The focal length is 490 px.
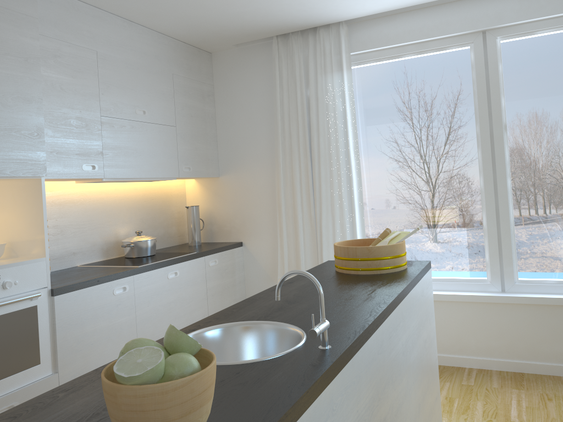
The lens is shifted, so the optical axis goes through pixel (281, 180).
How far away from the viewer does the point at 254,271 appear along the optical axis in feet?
14.3

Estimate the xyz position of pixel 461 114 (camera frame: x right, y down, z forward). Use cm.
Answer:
(136, -50, 367)

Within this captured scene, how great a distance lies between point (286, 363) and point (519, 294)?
9.09ft

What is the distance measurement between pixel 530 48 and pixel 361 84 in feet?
4.09

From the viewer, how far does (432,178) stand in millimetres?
3768

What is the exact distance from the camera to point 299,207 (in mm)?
4057

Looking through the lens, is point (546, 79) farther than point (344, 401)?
Yes

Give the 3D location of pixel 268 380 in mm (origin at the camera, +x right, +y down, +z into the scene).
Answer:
(-32, 472, 1146)

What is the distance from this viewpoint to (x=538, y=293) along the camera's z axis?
3.43 meters

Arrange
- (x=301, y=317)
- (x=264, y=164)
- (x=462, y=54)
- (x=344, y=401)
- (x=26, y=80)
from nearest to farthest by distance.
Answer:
(x=344, y=401) → (x=301, y=317) → (x=26, y=80) → (x=462, y=54) → (x=264, y=164)

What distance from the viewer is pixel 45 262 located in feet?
8.47

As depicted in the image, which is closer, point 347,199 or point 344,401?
point 344,401

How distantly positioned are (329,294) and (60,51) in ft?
7.29

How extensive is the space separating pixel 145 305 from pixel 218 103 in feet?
6.64

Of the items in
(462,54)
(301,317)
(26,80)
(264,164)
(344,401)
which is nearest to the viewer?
(344,401)

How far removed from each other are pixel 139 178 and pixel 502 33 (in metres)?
2.83

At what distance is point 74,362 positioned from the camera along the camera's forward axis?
105 inches

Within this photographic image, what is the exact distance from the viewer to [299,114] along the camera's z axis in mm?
4062

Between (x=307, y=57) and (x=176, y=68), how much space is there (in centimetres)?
109

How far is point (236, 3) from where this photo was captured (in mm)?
3367

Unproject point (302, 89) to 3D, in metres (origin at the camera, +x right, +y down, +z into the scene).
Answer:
(0.17, -0.76, 4.06)

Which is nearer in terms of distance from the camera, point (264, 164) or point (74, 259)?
point (74, 259)

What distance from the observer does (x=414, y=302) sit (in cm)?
222
